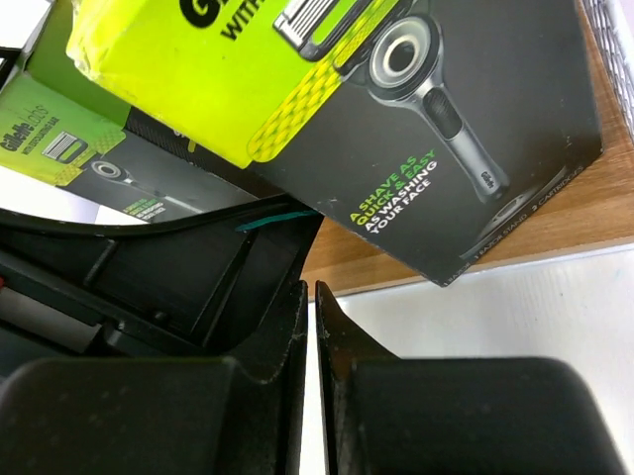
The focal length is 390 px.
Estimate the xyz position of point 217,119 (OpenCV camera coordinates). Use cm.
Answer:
(-2.3, -2.8, 9.2)

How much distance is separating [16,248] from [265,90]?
79mm

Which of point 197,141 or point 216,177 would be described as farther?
point 216,177

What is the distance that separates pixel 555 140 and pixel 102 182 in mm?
245

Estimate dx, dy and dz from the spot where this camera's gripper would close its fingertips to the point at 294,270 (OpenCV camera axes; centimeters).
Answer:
(-0.6, -0.8, 0.5)

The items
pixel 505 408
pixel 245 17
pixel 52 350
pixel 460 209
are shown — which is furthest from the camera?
pixel 460 209

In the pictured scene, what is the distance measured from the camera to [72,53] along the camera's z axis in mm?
79

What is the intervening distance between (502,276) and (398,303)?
61mm

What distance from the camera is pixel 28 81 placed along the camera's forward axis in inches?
6.59

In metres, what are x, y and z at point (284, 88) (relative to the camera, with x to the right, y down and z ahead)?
(-0.007, -0.036, 0.093)

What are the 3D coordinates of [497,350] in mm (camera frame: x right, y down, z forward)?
(89, 55, 188)

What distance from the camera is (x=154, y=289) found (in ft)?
0.407

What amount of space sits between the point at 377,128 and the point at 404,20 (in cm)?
2.8

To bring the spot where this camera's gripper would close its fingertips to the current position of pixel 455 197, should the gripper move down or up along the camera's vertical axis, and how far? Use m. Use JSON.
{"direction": "up", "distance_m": 0.037}

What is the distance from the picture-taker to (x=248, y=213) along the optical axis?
14.5cm

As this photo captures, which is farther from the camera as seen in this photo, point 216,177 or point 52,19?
point 216,177

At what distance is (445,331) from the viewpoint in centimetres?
20.8

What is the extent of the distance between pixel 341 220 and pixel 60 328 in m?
0.089

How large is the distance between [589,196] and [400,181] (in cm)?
10.3

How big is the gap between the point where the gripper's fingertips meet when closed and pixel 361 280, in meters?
0.096

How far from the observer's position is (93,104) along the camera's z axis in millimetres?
183

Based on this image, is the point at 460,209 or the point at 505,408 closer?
the point at 505,408

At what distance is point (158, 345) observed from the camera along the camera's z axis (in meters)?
0.114

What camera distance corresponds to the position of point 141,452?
0.100 ft

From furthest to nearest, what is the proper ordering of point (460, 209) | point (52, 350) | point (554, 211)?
point (554, 211), point (460, 209), point (52, 350)

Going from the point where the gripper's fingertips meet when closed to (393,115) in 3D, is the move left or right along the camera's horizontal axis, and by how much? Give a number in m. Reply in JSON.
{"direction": "right", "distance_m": 0.025}

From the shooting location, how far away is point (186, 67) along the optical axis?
82mm
